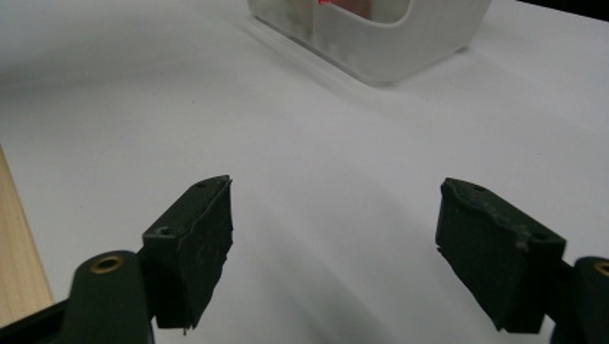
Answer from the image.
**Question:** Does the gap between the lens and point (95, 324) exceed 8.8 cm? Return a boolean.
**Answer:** false

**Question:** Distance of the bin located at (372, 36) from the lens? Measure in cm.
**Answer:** The camera is 21.8 cm from the bin located at (372, 36).

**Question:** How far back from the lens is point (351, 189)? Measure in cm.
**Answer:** Point (351, 189) sits about 18.1 cm away.

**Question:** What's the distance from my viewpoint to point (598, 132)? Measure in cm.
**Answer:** 20.6 cm, roughly.

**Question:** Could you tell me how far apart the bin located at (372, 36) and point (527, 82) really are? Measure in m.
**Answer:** Estimated: 0.136 m.

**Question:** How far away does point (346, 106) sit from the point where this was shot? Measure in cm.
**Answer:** It's roughly 23.4 cm from the lens.

